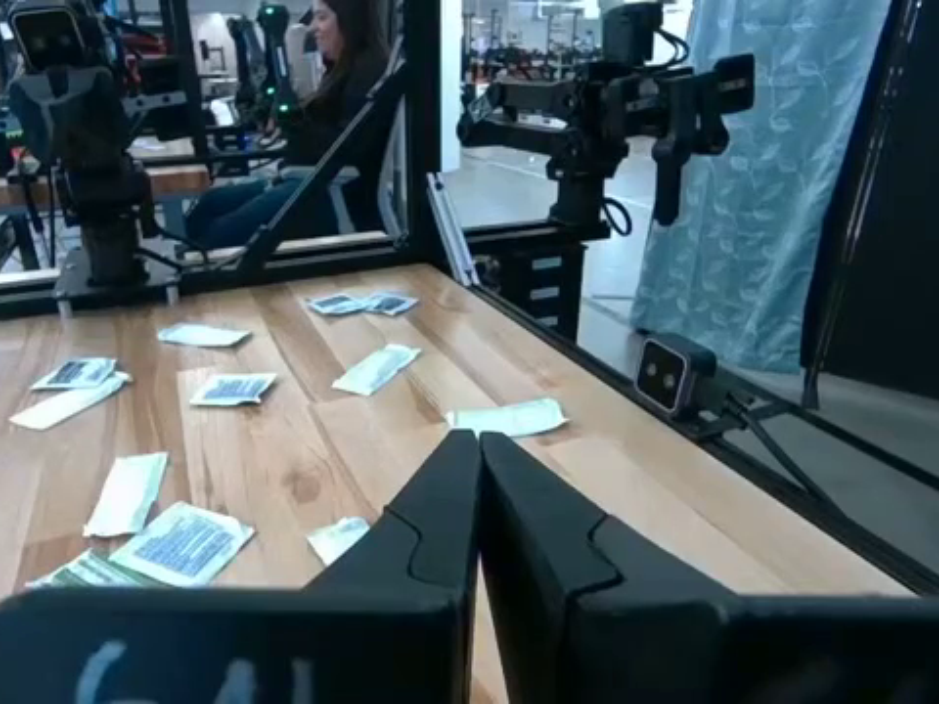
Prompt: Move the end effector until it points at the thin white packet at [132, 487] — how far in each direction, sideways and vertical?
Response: left: 19.6cm; down: 15.5cm

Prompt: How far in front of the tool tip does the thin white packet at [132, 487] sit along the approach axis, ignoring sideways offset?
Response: around 24.4cm

